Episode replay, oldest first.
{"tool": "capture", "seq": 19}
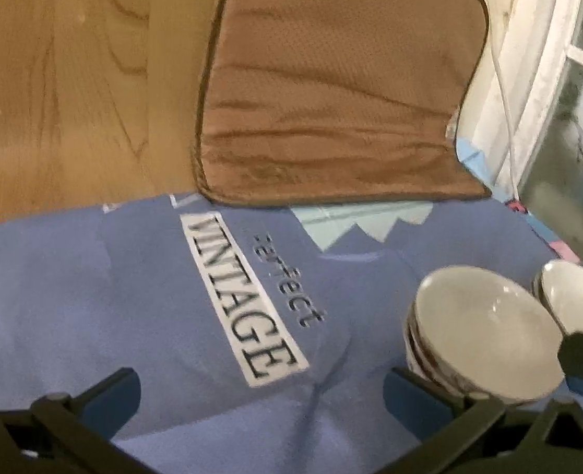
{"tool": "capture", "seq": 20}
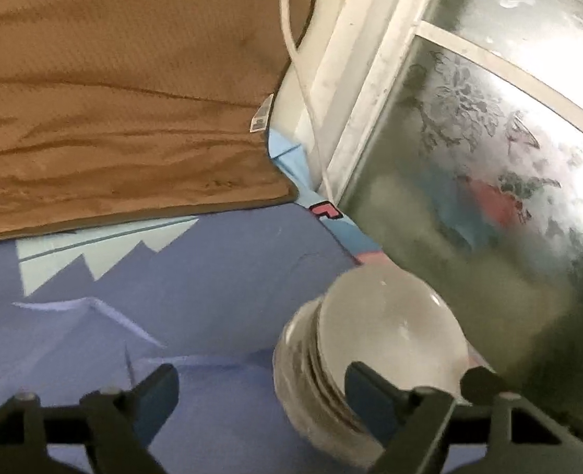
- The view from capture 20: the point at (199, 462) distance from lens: 16.4 centimeters
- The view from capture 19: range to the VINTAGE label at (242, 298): 23.8 centimeters
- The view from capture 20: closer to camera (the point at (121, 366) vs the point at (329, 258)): the point at (121, 366)
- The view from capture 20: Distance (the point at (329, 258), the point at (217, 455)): 20.8 centimeters
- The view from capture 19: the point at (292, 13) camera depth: 32.9 centimeters
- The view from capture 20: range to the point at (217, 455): 17.1 centimeters
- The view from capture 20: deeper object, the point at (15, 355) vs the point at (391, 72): the point at (391, 72)
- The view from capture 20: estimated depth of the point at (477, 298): 45.8 centimeters
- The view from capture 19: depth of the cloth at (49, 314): 19.8 centimeters
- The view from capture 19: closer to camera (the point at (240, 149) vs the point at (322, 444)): the point at (322, 444)
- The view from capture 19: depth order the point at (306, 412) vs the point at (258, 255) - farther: the point at (258, 255)
